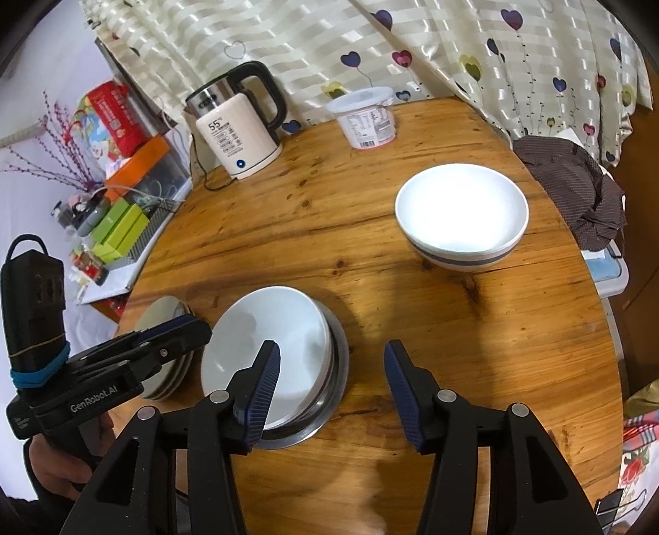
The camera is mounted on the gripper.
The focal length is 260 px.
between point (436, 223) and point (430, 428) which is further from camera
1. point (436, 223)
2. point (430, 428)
1

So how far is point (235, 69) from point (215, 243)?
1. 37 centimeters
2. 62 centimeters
1

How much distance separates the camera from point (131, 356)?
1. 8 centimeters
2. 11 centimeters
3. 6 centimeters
2

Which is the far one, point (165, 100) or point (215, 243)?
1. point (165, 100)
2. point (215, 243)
1

